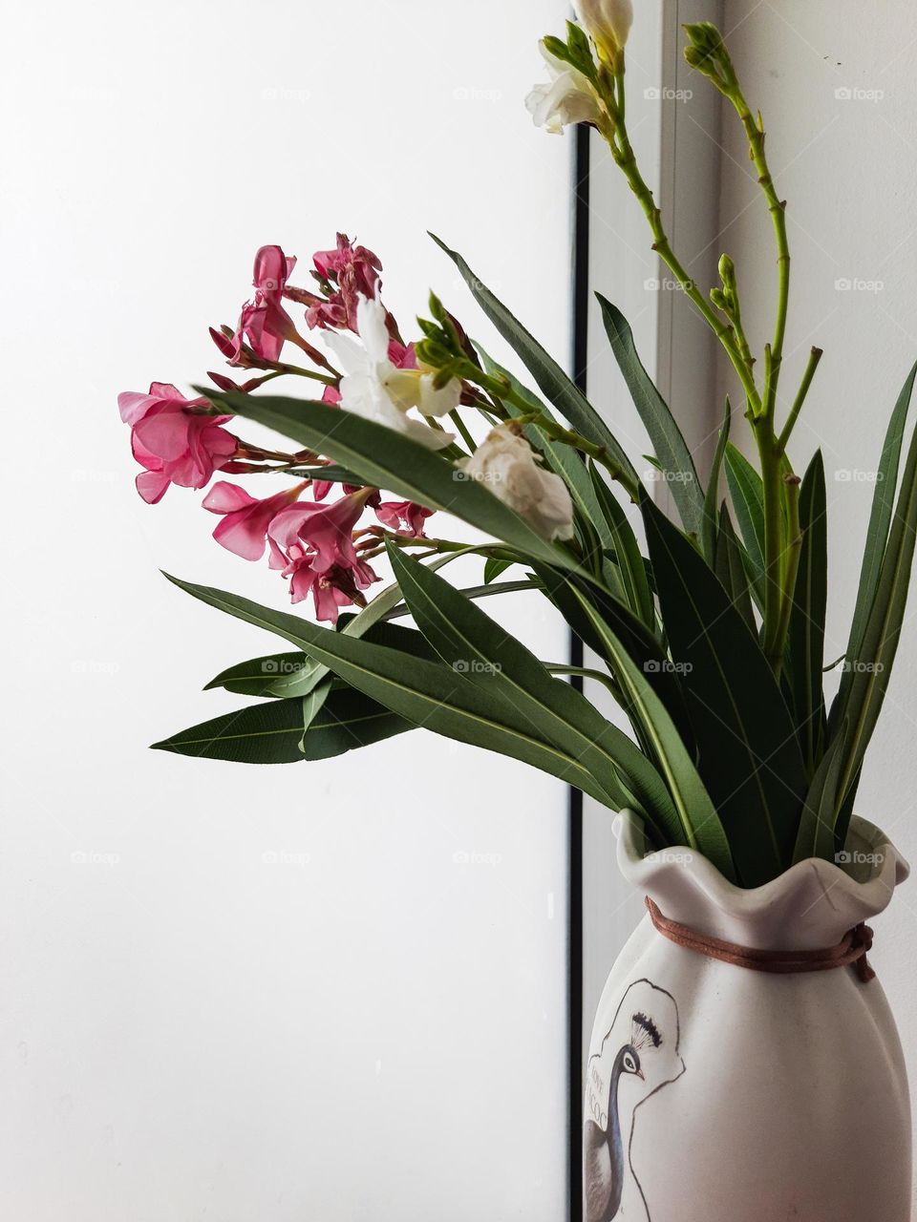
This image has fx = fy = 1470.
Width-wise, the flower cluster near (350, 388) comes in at 139mm.
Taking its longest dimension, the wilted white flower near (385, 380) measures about 46mm.
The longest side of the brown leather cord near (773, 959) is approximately 66mm.
